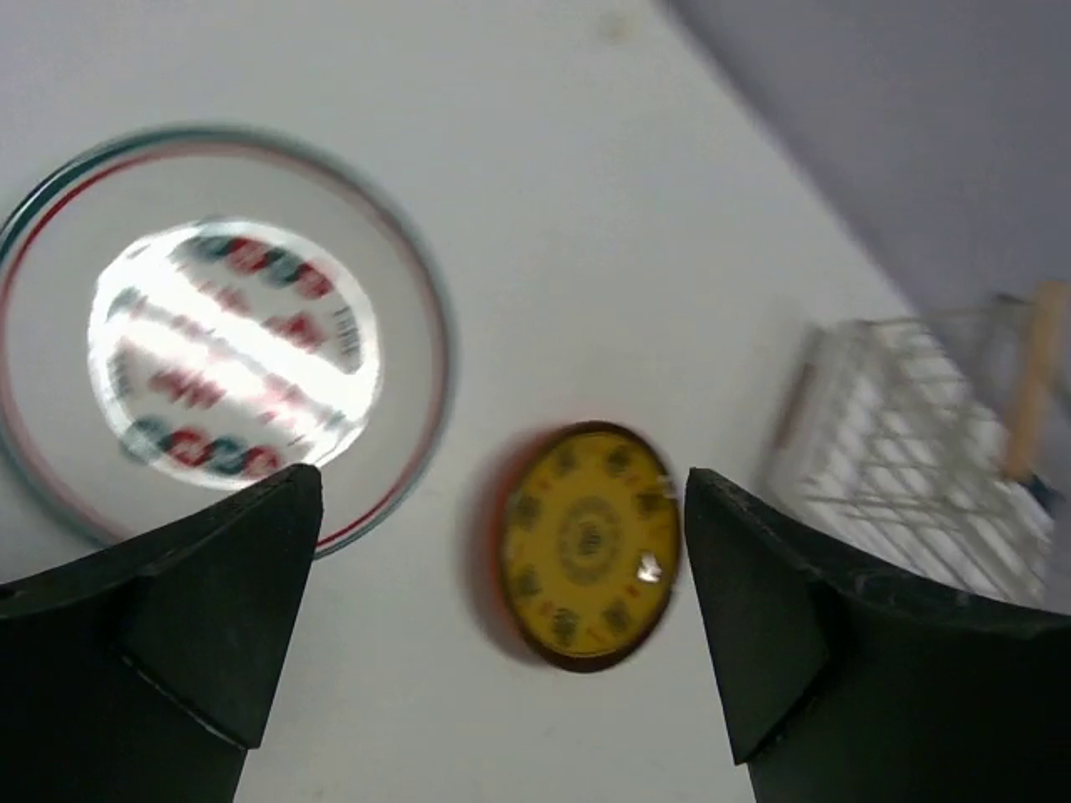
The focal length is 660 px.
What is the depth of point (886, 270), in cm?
64.1
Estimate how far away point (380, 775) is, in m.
0.350
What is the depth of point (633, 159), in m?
0.469
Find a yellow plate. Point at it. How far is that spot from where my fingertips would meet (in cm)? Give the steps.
Where the fingertips would meet: at (499, 481), depth ≈ 14.9 cm
Yellow plate: at (589, 517), depth ≈ 41.3 cm
Forward = object depth - fingertip depth = 41.3 - 14.9 = 26.4 cm
Right of the fingertips ≈ 4.7 cm
Down from the fingertips ≈ 5.2 cm
Straight-line distance = √(forward² + right² + down²) = √(26.4² + 4.7² + 5.2²) = 27.3 cm
